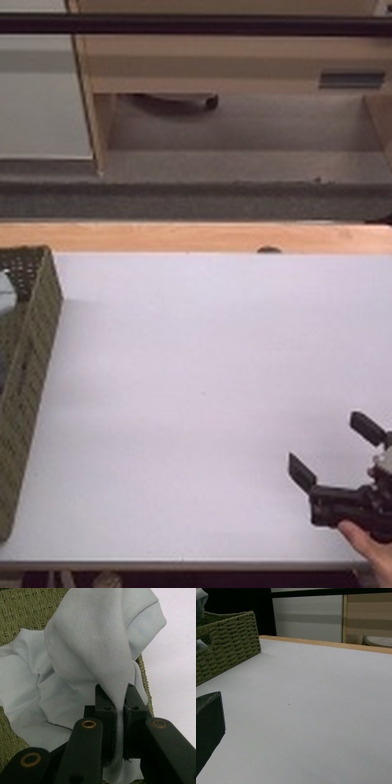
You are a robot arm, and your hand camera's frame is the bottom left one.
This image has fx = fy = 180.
- At what distance from the camera does the point at (53, 597) appear?
- Roughly 0.288 meters.
- Calculate the distance from the cloth at (102, 649) to the point at (160, 596).
- Roughly 0.275 meters.
- How much distance separates the camera from the point at (112, 655)?
- Roughly 0.092 meters.
